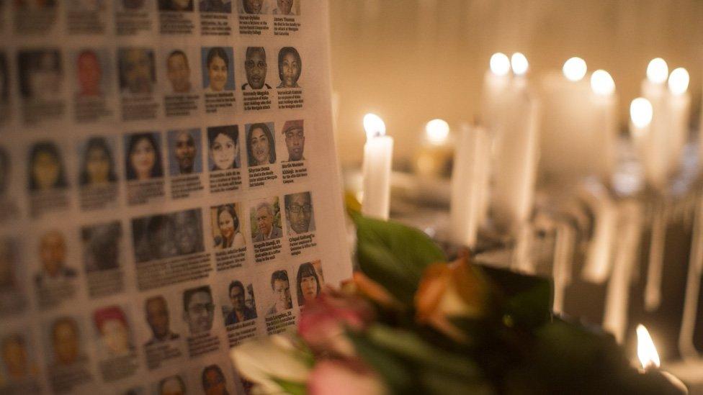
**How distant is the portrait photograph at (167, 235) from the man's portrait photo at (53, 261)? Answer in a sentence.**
The Euclidean distance from the man's portrait photo at (53, 261) to the portrait photograph at (167, 235) measures 7.2 cm.

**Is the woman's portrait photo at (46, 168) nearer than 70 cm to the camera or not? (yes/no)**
yes

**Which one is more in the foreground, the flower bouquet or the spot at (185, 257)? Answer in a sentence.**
Between the flower bouquet and the spot at (185, 257), the one that comes first in depth is the flower bouquet.

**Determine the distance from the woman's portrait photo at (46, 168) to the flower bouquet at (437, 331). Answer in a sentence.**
Measured in 3D, the distance from the woman's portrait photo at (46, 168) to the flower bouquet at (437, 331) is 24.1 cm.

